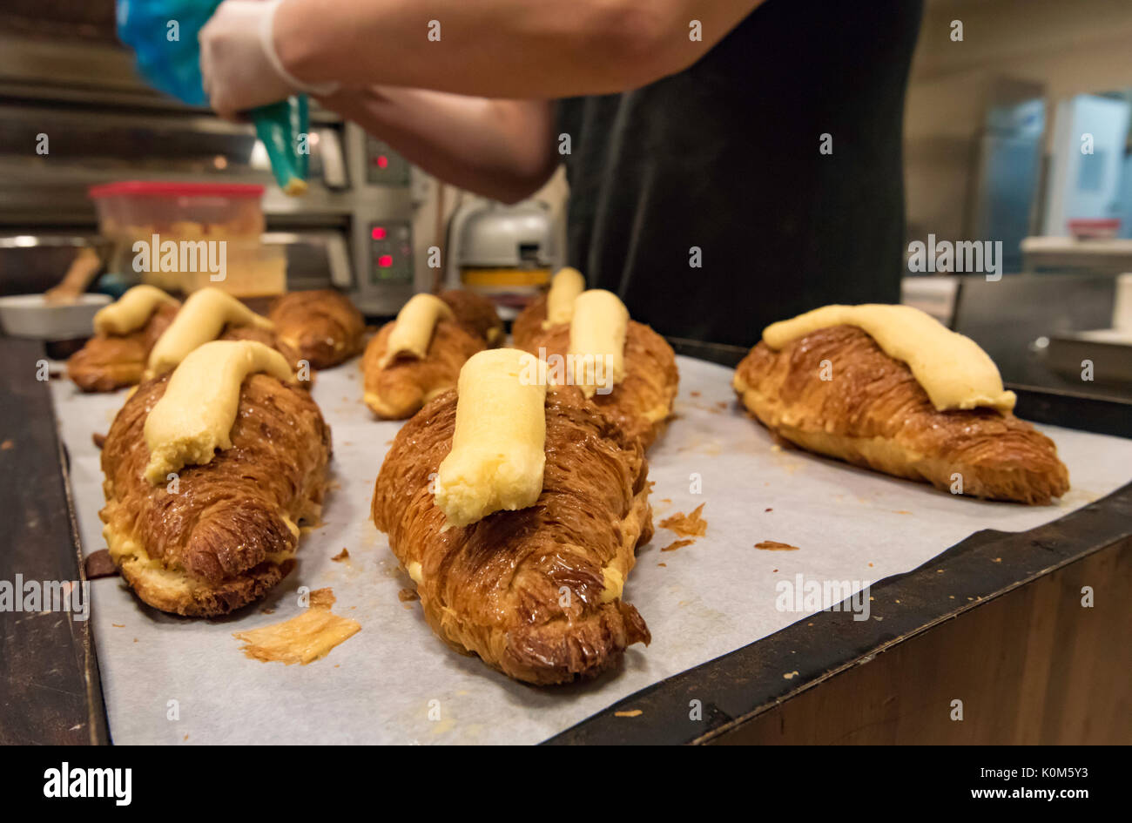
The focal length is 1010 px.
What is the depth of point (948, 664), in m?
0.327
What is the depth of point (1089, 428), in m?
0.503
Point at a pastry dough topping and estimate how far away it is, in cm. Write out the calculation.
Pixel: (913, 347)
Opposite edges: (772, 324), (1014, 396)
Apparent span = √((1014 - 772)² + (396 - 324)²) = 252 px
Physical span ≈ 11.5 cm
Depth = focal length × physical span / apparent span = 1010 × 11.5 / 252 = 46.1 cm
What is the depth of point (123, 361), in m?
0.625
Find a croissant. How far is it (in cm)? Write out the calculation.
Pixel: (892, 420)
Opposite edges: (740, 363), (1067, 486)
Apparent span = √((1067 - 740)² + (486 - 363)²) = 349 px
Physical span ≈ 15.8 cm
Depth = focal length × physical span / apparent span = 1010 × 15.8 / 349 = 45.7 cm
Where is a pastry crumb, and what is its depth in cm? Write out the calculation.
Pixel: (300, 634)
Opposite edges: (244, 652), (355, 620)
Apparent span = √((355 - 244)² + (652 - 620)²) = 116 px
Physical span ≈ 3.9 cm
Depth = focal length × physical span / apparent span = 1010 × 3.9 / 116 = 34.0 cm
